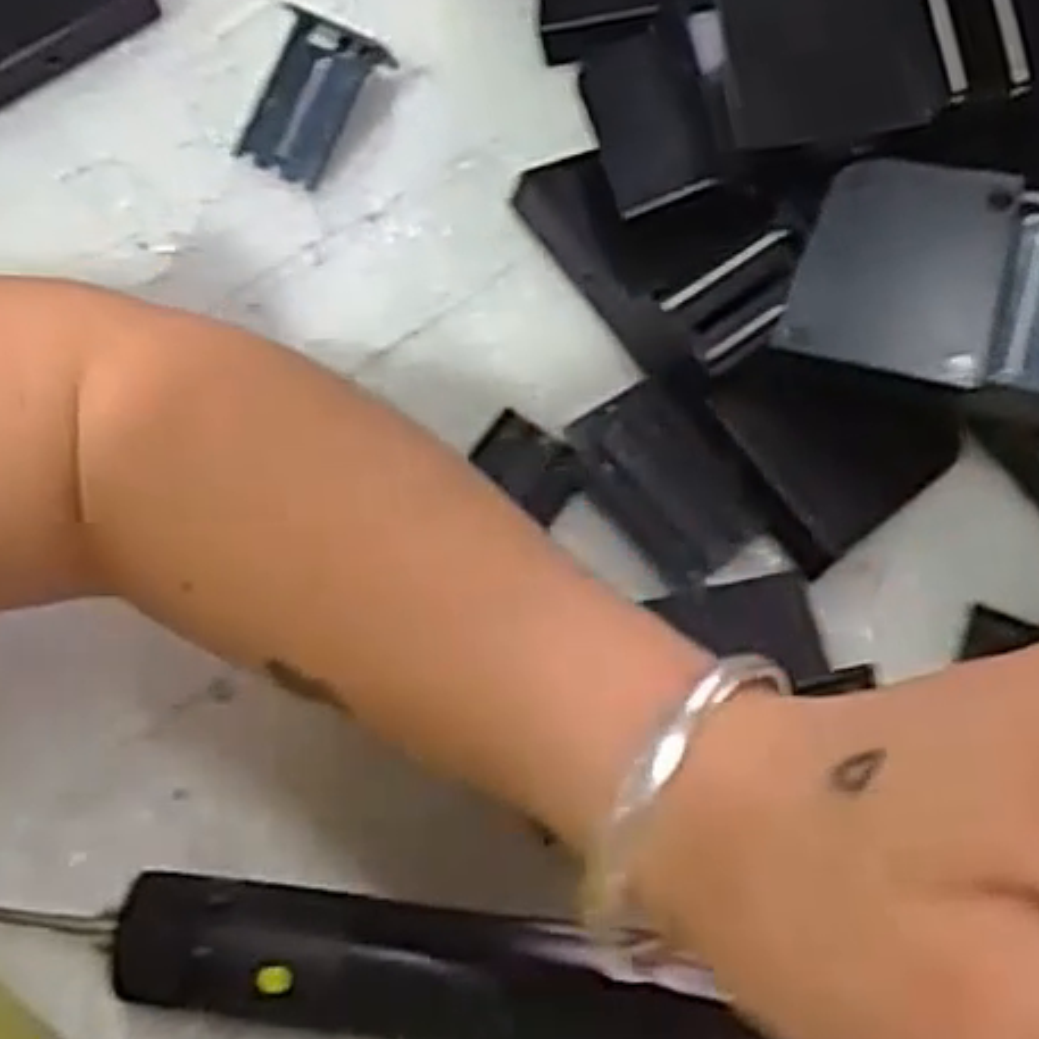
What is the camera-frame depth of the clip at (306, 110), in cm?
50.0
